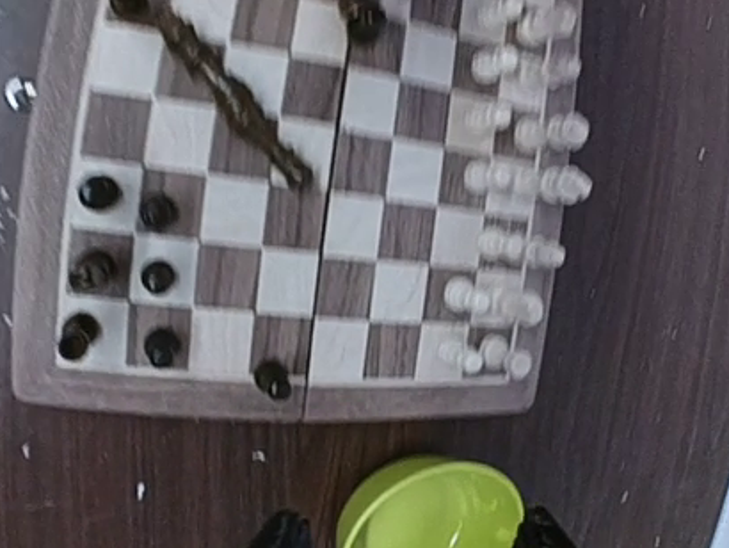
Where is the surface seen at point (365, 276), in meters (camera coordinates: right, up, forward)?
(0.000, -0.001, 0.299)

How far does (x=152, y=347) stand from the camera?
0.848ft

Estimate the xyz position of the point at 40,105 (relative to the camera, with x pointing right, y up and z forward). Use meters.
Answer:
(-0.144, 0.070, 0.234)

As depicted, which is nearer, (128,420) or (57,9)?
(57,9)

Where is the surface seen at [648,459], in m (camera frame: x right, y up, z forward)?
(0.226, -0.155, 0.438)

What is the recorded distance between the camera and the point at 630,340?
16.08 inches

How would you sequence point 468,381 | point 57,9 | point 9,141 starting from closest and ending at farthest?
point 57,9
point 9,141
point 468,381

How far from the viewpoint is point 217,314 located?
27.6 centimetres

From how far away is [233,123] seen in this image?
0.266m

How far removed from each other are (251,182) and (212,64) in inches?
2.25

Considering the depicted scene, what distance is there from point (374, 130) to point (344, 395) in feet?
0.438

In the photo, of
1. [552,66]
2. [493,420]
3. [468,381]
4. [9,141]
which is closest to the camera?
[9,141]

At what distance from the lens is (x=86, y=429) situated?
0.285 metres

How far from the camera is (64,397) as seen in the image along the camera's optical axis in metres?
0.256

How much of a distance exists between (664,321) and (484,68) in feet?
0.822

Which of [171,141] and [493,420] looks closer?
[171,141]

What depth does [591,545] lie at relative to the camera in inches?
16.92

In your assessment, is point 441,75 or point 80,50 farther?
point 441,75

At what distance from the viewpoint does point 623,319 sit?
40.2 cm

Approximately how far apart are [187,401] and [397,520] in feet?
0.503

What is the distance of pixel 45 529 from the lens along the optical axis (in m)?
0.282

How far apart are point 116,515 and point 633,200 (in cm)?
38.4

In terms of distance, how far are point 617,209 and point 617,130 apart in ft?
0.177
